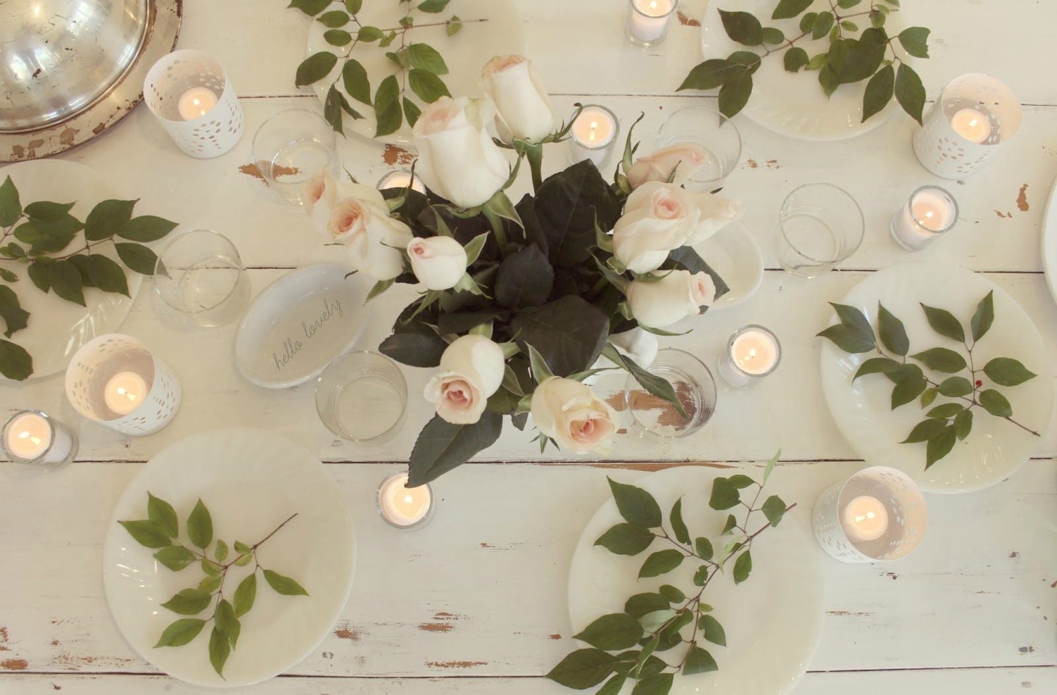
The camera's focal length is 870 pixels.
the white ceramic votive holder near 123,386 width, estimated ... 0.072 m
the perforated votive holder near 896,509 width, estimated ... 0.075 m
the round white plate near 244,516 width, estimated ... 0.209 m
the short glass tumbler near 686,394 width, estimated ... 0.074 m
Euclidean the perforated votive holder near 896,509–the short glass tumbler near 686,394 ... 0.189 m
viewer distance to the perforated votive holder near 896,509 ... 0.695 m
